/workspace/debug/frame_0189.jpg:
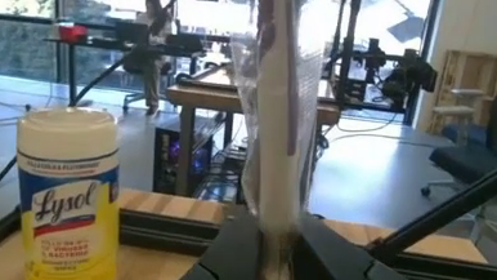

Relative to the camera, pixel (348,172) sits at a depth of three hundred thirty-seven centimetres.
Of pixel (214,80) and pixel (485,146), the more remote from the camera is pixel (485,146).
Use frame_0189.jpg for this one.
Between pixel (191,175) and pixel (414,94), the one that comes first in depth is pixel (414,94).
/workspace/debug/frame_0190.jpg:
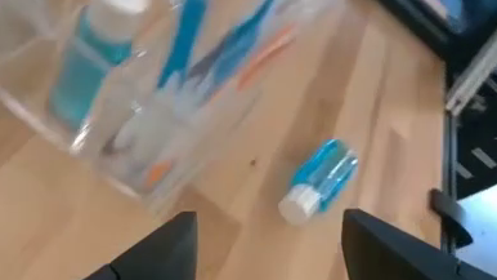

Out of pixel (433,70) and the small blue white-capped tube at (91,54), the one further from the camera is pixel (433,70).
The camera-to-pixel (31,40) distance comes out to twenty-six centimetres.
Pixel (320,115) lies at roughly thirty-nine centimetres from the camera.
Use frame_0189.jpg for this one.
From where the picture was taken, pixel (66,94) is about four hundred sixty-six centimetres away.
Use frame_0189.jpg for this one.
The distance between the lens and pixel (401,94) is one hundred seventy-seven centimetres.
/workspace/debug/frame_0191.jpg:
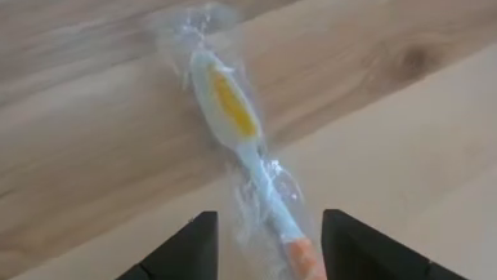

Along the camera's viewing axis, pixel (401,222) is fifteen centimetres out.
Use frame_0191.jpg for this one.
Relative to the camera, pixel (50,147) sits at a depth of twelve centimetres.
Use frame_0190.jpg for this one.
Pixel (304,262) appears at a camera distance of twenty-nine centimetres.
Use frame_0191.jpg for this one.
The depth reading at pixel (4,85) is eleven centimetres.
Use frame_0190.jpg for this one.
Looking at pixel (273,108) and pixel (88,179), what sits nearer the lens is pixel (88,179).
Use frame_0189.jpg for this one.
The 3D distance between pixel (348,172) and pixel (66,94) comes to three hundred twenty-three centimetres.
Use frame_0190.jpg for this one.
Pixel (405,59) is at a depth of fifty-six centimetres.
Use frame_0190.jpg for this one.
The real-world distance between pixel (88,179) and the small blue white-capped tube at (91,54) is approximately seven centimetres.
